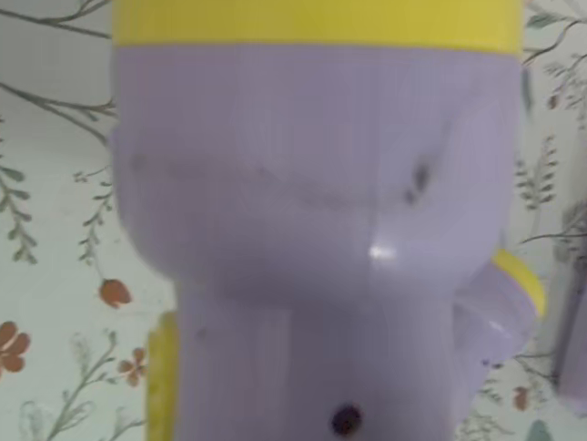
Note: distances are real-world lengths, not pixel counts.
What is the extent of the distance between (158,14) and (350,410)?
0.042 m

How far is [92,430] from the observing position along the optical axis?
8.78 inches

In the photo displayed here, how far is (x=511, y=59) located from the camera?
2.51 inches

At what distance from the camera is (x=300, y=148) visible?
5.6cm

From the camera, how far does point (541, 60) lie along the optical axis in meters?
0.355

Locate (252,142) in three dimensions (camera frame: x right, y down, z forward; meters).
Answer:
(-0.004, -0.007, 0.057)

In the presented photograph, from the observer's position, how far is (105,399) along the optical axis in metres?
0.226

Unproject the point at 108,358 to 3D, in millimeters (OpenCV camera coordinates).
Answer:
(-65, 44, 227)

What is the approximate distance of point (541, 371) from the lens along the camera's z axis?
33.5 centimetres

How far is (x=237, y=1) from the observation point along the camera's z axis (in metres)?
0.056

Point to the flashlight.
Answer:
[311,187]

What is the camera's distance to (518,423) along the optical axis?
323 millimetres
